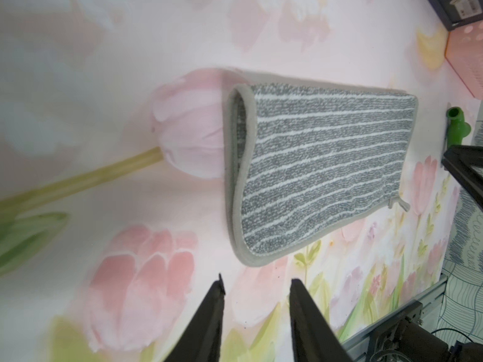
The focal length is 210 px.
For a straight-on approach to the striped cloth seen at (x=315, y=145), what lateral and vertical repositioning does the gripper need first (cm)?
4.9 centimetres to the right, then 2.9 centimetres up
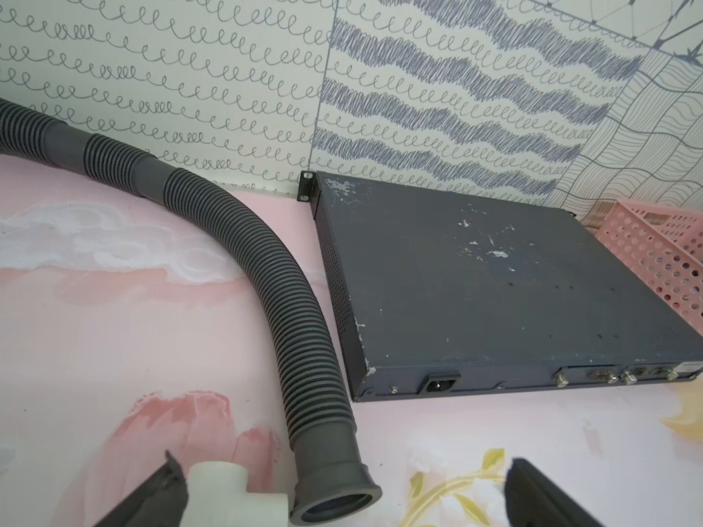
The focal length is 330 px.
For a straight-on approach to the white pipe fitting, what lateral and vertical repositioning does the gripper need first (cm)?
5.8 centimetres to the left, then 9.3 centimetres down
